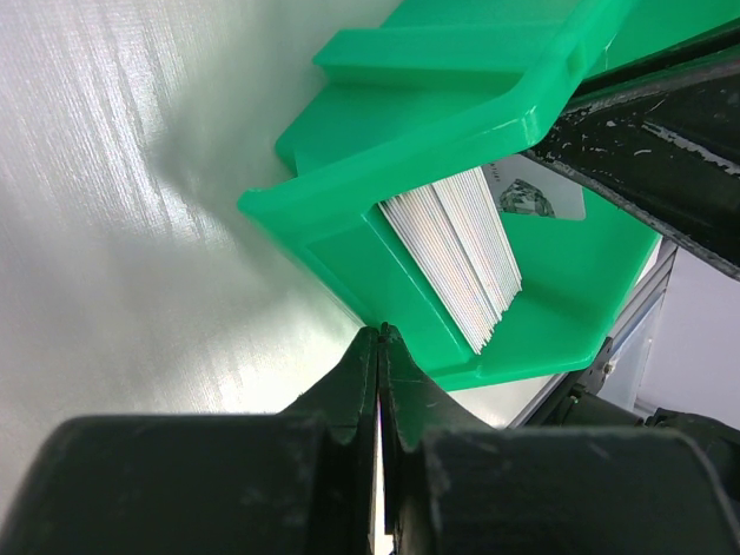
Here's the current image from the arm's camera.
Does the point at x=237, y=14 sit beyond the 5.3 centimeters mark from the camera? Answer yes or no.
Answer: Yes
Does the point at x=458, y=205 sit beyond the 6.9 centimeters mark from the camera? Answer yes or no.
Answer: Yes
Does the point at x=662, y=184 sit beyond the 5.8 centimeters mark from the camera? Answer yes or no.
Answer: Yes
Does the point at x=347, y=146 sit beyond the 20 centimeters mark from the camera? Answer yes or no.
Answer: No
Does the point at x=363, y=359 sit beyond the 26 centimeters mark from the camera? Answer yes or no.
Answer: No
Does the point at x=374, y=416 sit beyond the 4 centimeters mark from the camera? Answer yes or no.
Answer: Yes
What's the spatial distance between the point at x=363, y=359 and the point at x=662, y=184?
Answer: 10.3 centimeters
